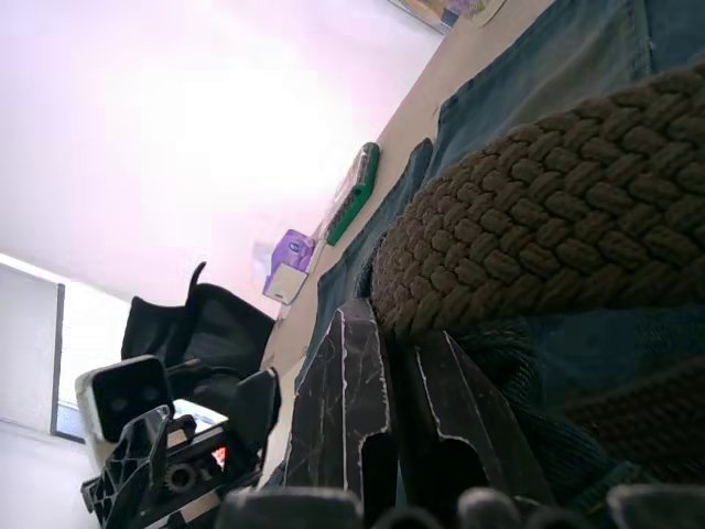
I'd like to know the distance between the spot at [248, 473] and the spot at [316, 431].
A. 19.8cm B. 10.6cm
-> A
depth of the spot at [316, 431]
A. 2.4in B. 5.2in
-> A
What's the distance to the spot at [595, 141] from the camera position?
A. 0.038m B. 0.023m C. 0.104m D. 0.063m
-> D
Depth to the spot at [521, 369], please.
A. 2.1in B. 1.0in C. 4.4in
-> C
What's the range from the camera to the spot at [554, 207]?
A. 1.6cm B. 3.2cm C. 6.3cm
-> C
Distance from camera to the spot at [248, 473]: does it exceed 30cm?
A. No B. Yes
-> A
